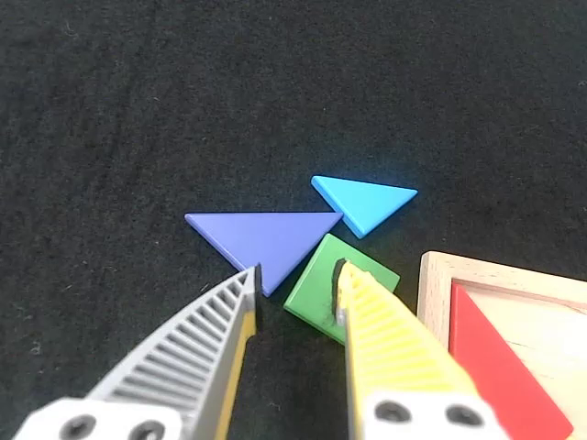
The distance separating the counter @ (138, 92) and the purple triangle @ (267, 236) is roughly 96 millimetres.
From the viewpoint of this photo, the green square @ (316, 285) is 164 millimetres away.
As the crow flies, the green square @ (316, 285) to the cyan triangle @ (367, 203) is 45 millimetres.
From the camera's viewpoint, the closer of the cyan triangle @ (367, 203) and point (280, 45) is the cyan triangle @ (367, 203).
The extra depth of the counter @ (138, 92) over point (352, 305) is 81 millimetres.
